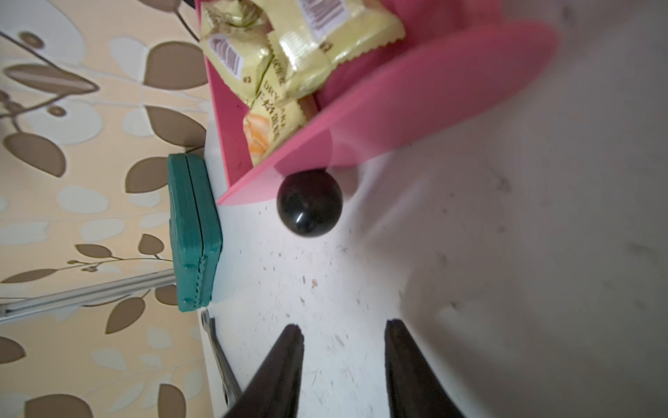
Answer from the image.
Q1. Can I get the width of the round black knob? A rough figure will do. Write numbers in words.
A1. Three centimetres.

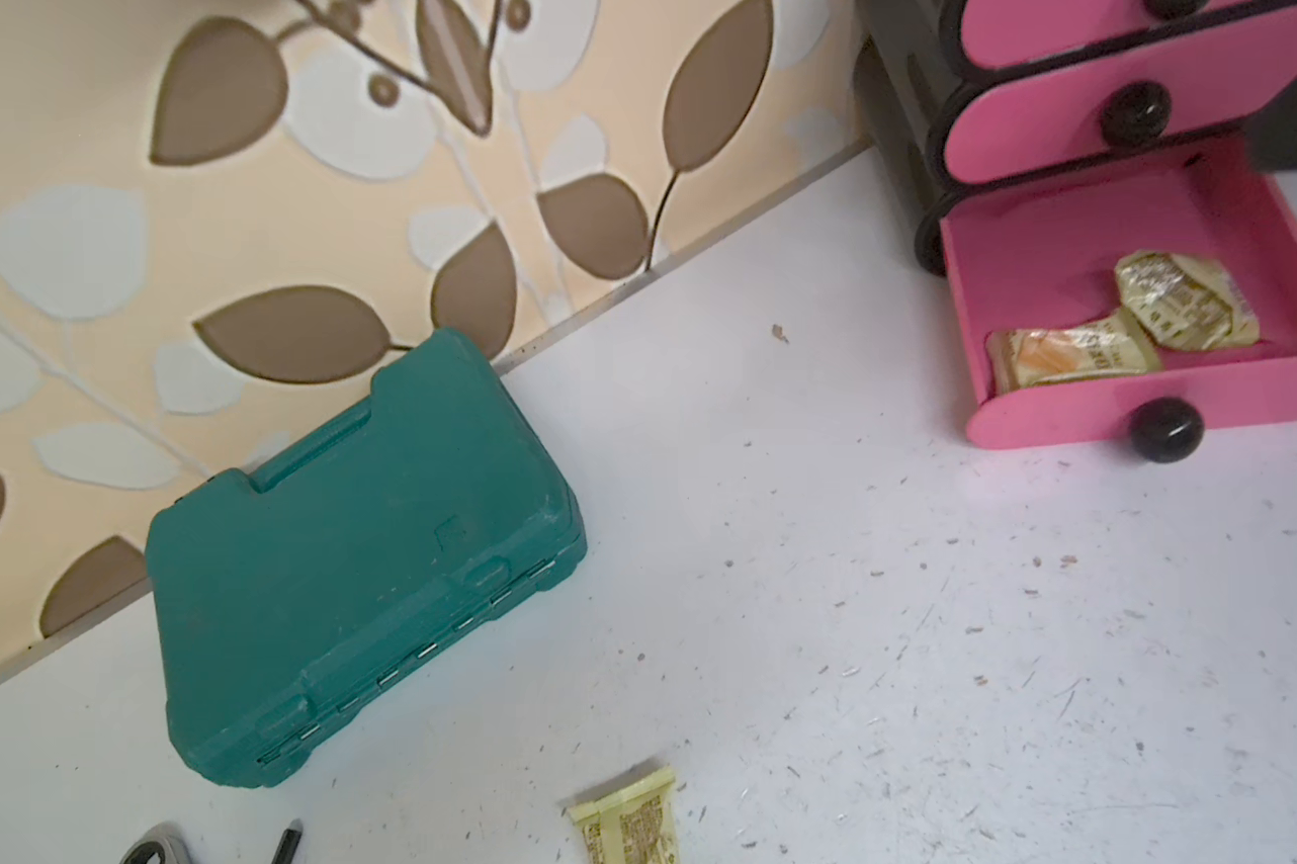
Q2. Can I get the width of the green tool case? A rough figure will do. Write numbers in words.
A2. Twenty-four centimetres.

